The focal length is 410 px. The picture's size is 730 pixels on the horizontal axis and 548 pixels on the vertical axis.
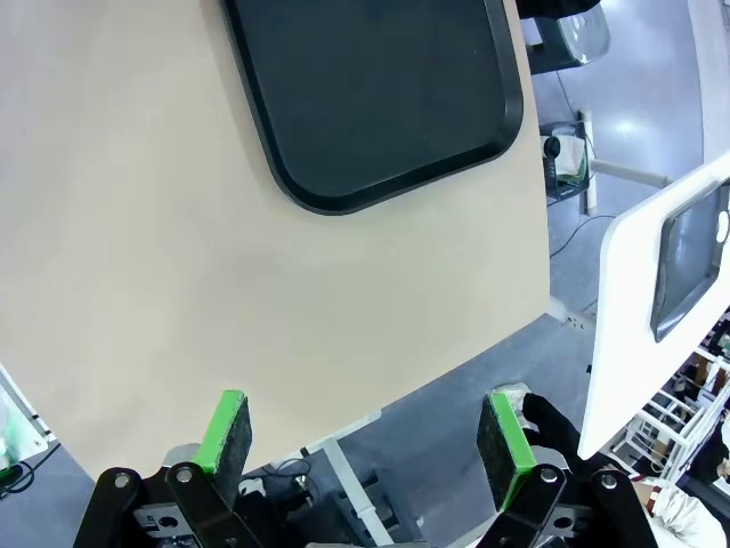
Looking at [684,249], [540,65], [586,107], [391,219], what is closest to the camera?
[391,219]

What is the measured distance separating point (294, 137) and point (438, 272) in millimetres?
202

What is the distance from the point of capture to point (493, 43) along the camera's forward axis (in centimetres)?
35.1

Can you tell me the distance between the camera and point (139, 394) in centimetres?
33.3

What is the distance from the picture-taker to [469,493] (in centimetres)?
222.8

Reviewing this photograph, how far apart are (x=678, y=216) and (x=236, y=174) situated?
75.0 centimetres

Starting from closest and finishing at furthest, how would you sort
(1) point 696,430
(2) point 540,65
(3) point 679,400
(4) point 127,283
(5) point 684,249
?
(4) point 127,283, (5) point 684,249, (2) point 540,65, (1) point 696,430, (3) point 679,400

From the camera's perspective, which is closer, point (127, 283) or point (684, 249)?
point (127, 283)

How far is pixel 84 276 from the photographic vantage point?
0.281 metres

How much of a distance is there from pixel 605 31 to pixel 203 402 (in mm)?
1376

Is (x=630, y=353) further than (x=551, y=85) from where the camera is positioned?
No

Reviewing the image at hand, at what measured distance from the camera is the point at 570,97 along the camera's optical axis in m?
1.485

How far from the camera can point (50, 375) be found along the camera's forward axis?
29.0cm

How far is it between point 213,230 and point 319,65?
0.521 ft

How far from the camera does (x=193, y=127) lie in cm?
28.0

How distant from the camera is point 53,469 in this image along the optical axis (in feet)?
3.950

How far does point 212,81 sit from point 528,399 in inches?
80.61

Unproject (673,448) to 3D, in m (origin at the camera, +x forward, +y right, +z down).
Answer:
(2.419, 2.443, 1.310)

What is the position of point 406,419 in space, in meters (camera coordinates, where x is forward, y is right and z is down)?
(1.749, 0.177, 0.603)

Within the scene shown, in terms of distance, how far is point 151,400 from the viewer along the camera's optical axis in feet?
1.118

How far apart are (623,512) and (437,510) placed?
247.5 centimetres

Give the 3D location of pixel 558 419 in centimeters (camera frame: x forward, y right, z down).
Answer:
(176.7, 92.8, 65.9)

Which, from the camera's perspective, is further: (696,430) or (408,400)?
(696,430)
